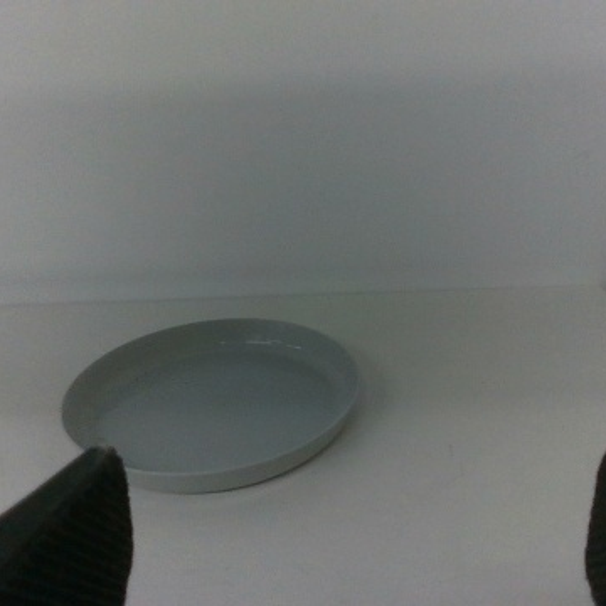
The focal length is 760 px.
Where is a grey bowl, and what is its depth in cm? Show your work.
Location: (216, 404)
Edges: (64, 427), (361, 385)
Span in the image = √((361 - 64)² + (427 - 385)²) = 300 px
True span ≈ 18.3 cm
Distance = focal length × true span / span in the image = 760 × 18.3 / 300 = 46.4 cm
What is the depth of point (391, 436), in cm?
46.1
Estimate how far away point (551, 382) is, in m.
0.51
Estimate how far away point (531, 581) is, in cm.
35.6
